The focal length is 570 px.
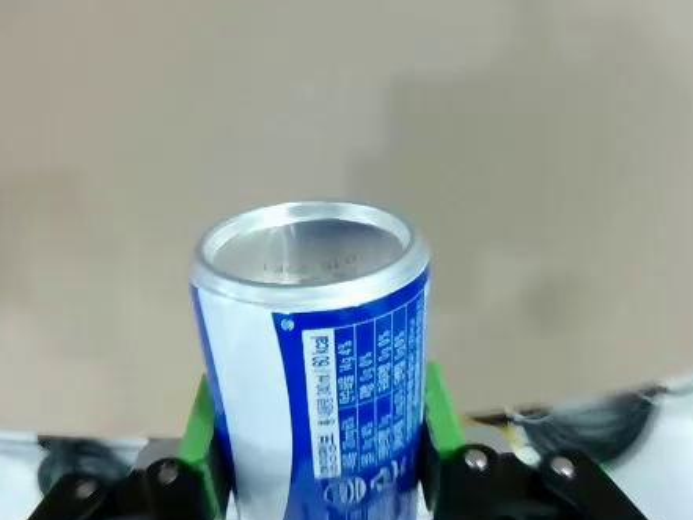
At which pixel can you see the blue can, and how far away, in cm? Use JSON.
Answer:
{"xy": [316, 388], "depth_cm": 10.0}

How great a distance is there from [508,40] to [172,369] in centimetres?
31.8

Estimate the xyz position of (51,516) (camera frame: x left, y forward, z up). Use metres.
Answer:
(0.055, 0.089, -0.049)

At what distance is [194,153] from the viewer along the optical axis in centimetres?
33.6

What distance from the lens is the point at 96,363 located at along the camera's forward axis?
1.340 ft

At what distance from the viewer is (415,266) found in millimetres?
102

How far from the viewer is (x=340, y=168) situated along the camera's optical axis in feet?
1.080

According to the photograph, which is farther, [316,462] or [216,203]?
[216,203]

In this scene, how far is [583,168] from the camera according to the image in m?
0.311

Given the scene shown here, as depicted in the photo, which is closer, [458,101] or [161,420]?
[458,101]

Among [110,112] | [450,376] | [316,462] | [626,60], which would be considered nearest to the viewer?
[316,462]

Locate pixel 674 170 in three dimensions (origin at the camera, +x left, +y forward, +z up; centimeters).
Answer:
(-20.1, 30.3, 5.2)

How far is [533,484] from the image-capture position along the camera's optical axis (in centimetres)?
10.2

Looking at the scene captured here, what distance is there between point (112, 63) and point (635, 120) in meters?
0.321

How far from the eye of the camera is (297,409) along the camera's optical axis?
10.2cm

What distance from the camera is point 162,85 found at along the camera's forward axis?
12.66 inches

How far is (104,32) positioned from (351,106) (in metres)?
0.163

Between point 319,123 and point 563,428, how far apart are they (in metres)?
0.388
